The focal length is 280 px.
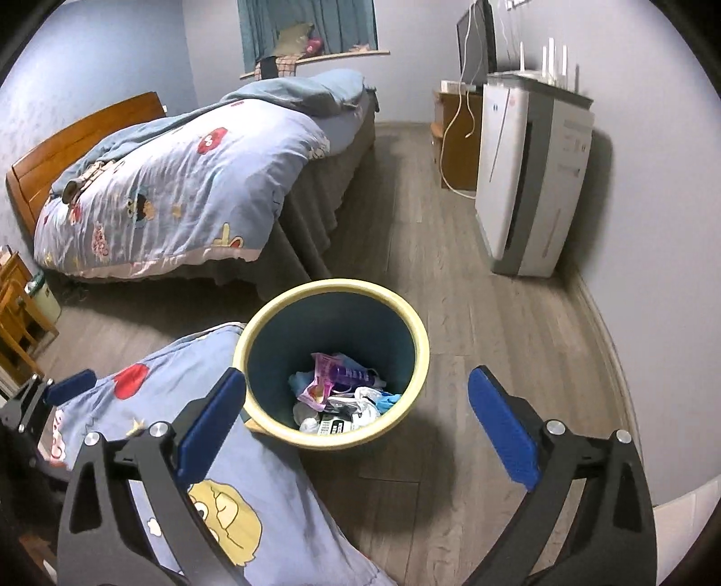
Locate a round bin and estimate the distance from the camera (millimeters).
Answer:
(418, 355), 326 millimeters

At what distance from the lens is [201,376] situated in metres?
0.354

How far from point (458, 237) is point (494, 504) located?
0.857 m

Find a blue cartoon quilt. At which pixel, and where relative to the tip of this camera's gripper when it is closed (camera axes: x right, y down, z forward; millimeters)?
(253, 509), offset (-116, 200, 93)

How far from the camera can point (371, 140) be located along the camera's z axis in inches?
68.27

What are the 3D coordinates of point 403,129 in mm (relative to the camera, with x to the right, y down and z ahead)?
(479, -1683, 2432)

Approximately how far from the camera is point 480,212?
939mm

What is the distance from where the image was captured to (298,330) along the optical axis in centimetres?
45.9

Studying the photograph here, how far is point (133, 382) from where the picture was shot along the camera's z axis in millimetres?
344

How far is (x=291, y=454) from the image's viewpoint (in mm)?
317

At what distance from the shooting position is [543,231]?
26.09 inches

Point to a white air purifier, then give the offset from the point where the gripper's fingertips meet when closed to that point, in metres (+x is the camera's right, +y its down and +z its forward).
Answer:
(532, 180), offset (0.454, -0.335, 0.439)

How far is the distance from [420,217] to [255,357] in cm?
90.5

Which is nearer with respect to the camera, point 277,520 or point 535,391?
point 277,520

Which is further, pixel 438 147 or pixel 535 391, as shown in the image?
pixel 438 147

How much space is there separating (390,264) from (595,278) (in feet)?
2.127

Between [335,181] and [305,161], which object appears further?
[335,181]

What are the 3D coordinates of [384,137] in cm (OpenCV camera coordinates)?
(25.0, -141.6, 220.0)

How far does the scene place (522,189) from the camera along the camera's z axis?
60.1 cm

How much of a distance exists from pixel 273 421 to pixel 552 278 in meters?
0.916
